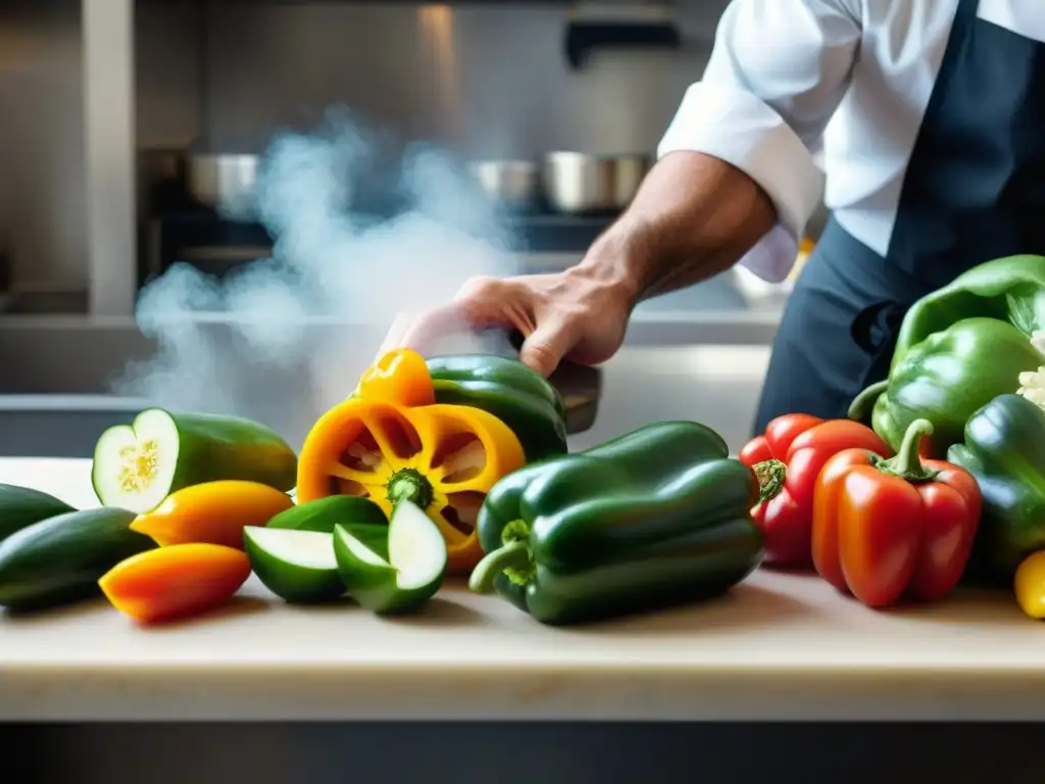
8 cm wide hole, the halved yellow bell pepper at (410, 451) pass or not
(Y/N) N
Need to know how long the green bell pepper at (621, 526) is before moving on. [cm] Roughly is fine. approx. 14 cm
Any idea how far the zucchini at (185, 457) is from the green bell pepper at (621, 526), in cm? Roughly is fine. approx. 26 cm
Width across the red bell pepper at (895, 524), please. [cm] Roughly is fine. approx. 8 cm
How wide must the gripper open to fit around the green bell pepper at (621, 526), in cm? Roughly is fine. approx. 8 cm
